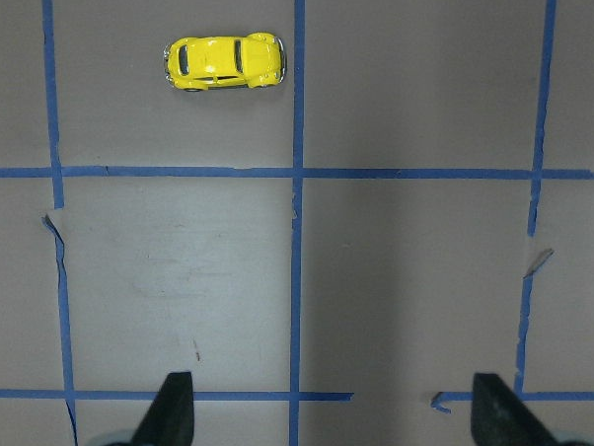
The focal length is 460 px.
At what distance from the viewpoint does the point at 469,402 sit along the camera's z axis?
0.498 meters

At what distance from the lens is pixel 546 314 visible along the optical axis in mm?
484

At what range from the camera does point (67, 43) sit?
435mm

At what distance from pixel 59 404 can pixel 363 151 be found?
41.9 cm

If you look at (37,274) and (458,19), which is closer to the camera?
(458,19)

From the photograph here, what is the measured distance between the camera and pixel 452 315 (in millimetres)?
483

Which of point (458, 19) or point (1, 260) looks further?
point (1, 260)

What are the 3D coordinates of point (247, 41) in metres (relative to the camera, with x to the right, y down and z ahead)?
(-0.045, -0.165, 0.414)

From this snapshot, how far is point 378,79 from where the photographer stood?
1.459 feet

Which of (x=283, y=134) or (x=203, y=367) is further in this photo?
(x=203, y=367)

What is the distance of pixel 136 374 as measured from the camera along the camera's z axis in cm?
48.7

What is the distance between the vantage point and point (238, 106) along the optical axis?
447 mm

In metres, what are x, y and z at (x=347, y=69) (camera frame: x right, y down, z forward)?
(0.049, -0.150, 0.443)

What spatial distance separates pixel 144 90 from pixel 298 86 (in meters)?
0.150

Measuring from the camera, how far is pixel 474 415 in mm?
145

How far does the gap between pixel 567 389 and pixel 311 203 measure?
34.6 centimetres

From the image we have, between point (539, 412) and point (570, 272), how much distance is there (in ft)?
0.522

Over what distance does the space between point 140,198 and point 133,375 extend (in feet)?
0.622

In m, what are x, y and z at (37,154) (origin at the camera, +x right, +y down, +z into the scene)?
(-0.257, -0.068, 0.450)

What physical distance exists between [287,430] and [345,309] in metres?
0.150

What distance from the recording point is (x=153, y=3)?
0.431 meters
